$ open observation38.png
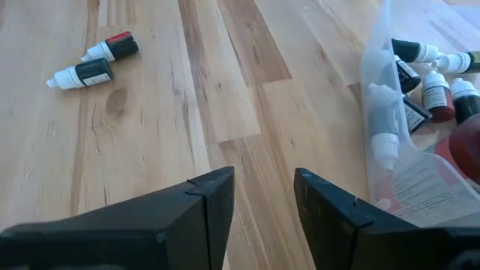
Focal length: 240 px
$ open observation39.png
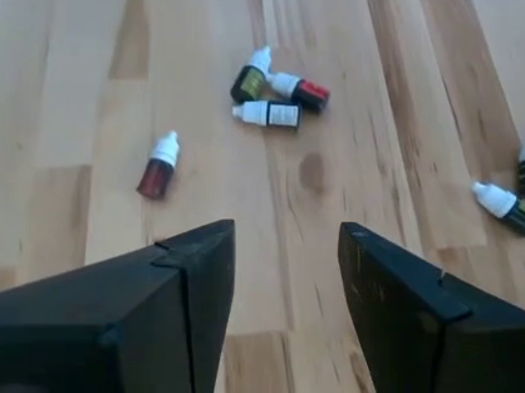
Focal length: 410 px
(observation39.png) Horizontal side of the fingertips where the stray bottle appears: left
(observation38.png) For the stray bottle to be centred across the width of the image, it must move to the left.
